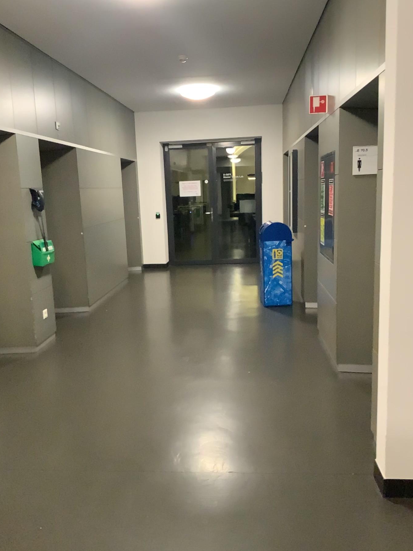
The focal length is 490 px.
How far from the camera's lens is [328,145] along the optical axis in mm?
4178

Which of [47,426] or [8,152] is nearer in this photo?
[47,426]

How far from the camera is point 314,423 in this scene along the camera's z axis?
316 cm

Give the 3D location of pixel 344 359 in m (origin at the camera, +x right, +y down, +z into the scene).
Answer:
(1.12, 0.68, 3.99)

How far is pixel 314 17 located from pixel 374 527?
12.8 ft

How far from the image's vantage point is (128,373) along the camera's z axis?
412 cm

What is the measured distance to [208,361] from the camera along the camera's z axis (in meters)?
4.34

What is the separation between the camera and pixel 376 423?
2406 mm

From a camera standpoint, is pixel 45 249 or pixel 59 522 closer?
pixel 59 522

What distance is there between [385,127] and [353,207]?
171 cm

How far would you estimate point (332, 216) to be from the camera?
3.87 m

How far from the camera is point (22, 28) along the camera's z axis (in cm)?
421

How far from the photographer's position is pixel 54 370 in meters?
4.20

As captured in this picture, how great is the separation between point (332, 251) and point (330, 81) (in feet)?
4.39

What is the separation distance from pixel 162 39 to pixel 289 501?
4.20 meters

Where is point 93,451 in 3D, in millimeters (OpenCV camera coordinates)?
(-665, 1039, 2905)

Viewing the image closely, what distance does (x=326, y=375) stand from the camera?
3.94m

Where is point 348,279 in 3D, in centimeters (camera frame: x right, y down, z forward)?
(113, 3, 391)

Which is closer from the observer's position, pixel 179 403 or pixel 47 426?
pixel 47 426

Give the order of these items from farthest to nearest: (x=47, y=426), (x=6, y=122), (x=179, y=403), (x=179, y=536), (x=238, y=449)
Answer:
(x=6, y=122) > (x=179, y=403) > (x=47, y=426) > (x=238, y=449) > (x=179, y=536)

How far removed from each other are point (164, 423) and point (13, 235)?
2.48 meters

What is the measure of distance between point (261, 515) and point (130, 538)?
605mm

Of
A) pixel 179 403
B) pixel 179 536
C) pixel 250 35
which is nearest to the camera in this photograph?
pixel 179 536
